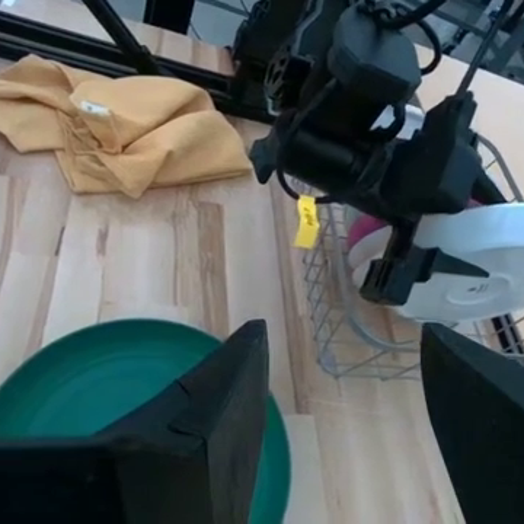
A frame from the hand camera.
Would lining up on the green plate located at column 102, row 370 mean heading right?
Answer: no
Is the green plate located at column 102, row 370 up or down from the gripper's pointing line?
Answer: down
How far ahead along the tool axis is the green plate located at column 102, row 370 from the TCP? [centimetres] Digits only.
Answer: 27.1
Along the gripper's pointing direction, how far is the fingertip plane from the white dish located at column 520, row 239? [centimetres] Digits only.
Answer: 27.9
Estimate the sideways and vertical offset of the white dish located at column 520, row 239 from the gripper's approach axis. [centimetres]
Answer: right 16.5, then down 6.4
